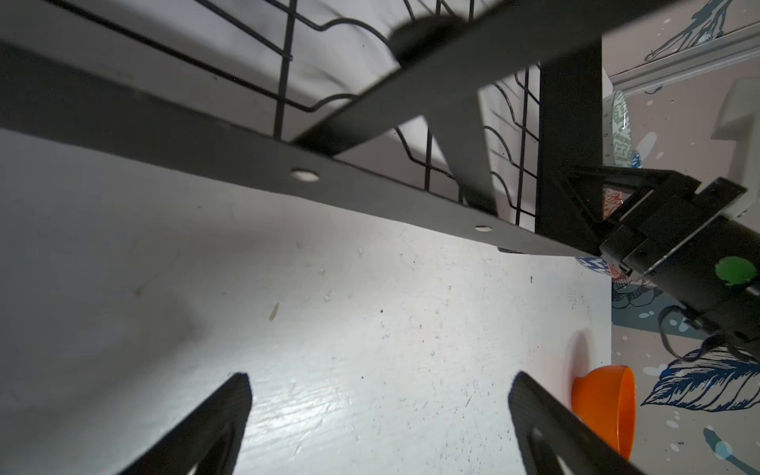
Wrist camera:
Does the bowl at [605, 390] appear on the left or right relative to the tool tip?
The side of the gripper that the bowl at [605, 390] is on is the right.

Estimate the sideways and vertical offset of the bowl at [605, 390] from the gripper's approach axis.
To line the gripper up with the bowl at [605, 390] in its own frame, it should move 29.8 cm right and 23.9 cm down.

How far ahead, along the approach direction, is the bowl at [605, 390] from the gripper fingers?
The forward offset of the bowl at [605, 390] from the gripper's fingertips along the tool axis is 15.9 cm.

